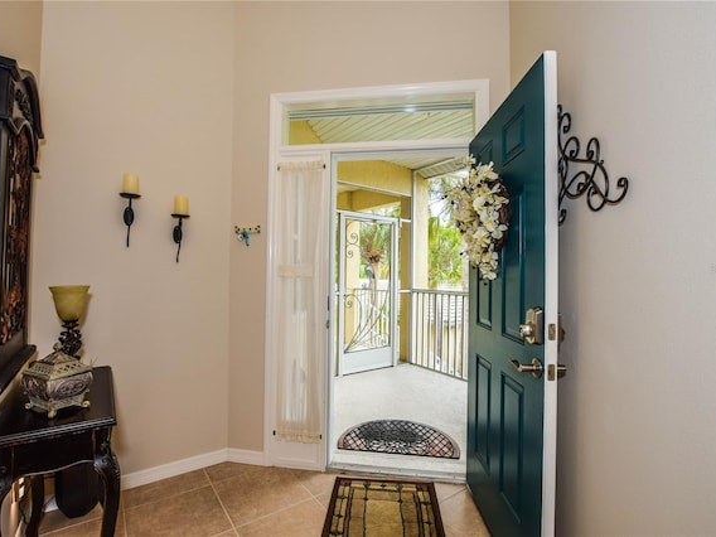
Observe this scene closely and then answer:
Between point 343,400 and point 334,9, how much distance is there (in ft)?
11.4

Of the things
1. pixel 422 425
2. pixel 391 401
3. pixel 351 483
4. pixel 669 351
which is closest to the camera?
pixel 669 351

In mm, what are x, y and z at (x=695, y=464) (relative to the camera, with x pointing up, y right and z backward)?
(-489, 841, -914)

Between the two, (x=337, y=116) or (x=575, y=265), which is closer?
(x=575, y=265)

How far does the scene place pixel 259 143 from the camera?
254 cm

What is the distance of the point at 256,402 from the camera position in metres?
2.53

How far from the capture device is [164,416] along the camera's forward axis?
92.1 inches

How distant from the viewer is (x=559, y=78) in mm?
1610

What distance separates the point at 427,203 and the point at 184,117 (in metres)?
3.99

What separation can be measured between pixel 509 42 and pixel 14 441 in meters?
3.12

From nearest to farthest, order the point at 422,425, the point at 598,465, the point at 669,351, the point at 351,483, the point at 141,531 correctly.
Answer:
the point at 669,351 → the point at 598,465 → the point at 141,531 → the point at 351,483 → the point at 422,425

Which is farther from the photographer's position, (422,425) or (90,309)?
(422,425)

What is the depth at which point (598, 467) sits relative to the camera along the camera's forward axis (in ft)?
4.31

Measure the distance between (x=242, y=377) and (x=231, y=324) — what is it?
1.27ft

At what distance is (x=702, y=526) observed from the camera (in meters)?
0.89

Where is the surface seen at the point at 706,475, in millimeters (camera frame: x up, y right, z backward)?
(-500, 839, -882)

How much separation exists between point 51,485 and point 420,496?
2.10 metres

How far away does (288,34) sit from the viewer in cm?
255

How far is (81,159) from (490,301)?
2426mm

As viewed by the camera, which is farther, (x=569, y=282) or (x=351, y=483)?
(x=351, y=483)

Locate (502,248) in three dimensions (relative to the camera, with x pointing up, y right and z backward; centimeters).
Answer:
(9, 68, -172)

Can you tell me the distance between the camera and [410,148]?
239cm

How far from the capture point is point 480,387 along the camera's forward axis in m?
2.06
